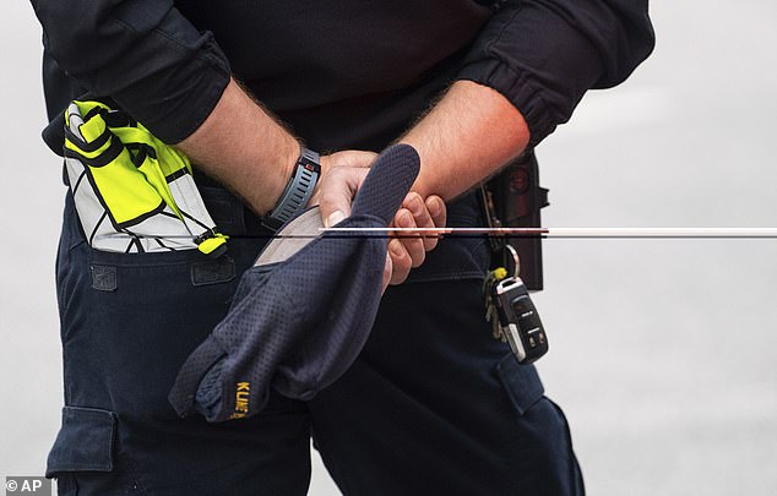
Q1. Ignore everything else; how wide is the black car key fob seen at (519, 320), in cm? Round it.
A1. roughly 3 cm

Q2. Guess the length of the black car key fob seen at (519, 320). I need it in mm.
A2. It measures roughly 75 mm.

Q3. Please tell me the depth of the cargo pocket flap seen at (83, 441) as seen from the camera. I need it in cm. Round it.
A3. That's 152 cm.

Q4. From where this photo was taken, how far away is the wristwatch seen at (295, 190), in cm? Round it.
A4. About 148 cm from the camera.

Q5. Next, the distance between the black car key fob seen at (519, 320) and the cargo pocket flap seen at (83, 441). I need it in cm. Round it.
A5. Best guess: 38 cm.

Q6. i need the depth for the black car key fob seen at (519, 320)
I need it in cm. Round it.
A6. 160 cm from the camera.

